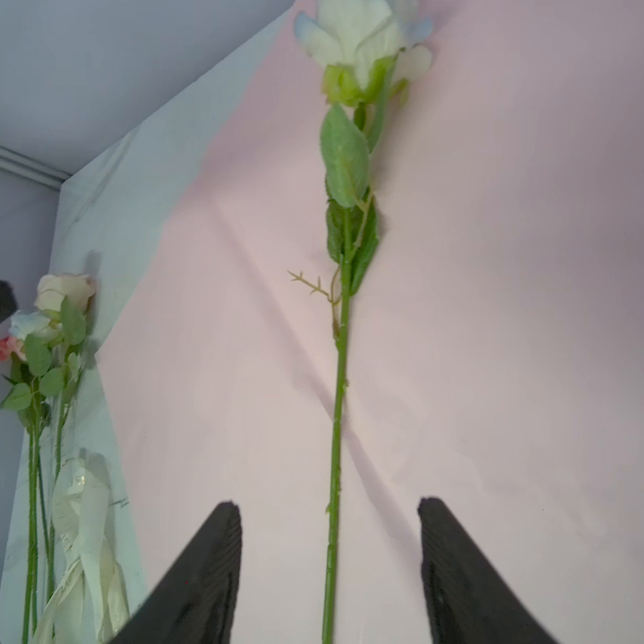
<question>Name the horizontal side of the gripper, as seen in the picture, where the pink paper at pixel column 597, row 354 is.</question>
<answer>Right.</answer>
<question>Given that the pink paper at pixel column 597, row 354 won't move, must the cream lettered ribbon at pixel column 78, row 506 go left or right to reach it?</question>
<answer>Right.</answer>
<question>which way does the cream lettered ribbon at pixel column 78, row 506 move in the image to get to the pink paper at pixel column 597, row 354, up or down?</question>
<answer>Up.</answer>
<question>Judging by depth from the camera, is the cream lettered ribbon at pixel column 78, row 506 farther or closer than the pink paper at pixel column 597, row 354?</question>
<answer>Farther.</answer>
